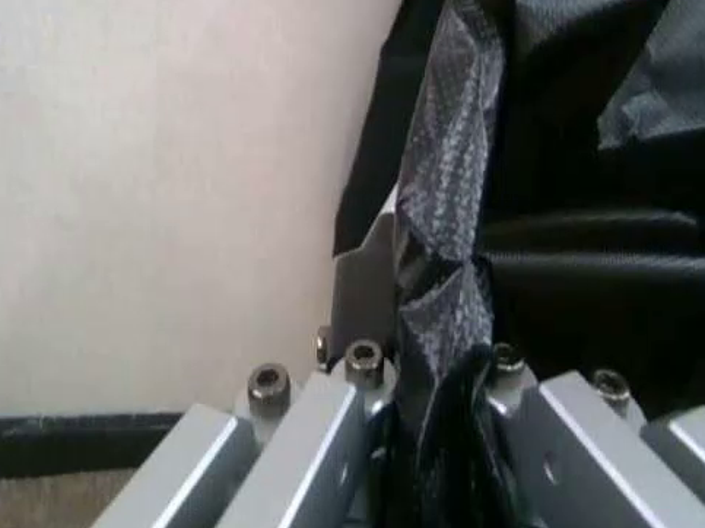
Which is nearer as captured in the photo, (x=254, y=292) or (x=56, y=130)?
(x=56, y=130)

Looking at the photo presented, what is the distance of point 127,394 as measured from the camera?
386 millimetres

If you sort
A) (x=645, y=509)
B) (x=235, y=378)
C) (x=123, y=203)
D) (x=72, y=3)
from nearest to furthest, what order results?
(x=645, y=509) < (x=72, y=3) < (x=123, y=203) < (x=235, y=378)

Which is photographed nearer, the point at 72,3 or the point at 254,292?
the point at 72,3

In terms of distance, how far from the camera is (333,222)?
1.139ft

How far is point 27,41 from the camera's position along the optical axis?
0.808 ft

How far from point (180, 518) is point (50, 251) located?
0.970ft

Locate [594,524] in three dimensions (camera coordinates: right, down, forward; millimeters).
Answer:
(36, 29, 69)

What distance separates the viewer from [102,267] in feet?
1.058

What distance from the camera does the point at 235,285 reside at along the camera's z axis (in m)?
0.354

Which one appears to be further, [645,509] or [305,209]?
[305,209]

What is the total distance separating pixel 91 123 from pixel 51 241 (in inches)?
2.84

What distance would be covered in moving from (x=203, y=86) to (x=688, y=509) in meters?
0.275

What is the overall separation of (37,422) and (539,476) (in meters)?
0.417

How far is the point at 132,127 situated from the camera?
0.281 m

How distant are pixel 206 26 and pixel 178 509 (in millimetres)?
238

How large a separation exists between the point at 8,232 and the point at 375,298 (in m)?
0.286

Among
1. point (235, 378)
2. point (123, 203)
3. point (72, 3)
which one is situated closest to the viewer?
point (72, 3)

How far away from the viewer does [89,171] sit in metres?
0.288

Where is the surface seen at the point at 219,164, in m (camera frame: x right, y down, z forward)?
(-0.085, -0.048, 0.304)

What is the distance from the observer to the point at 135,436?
41.2 cm

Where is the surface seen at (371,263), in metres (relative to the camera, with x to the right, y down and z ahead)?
(0.005, 0.000, 0.123)

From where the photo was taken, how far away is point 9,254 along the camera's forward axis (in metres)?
0.303
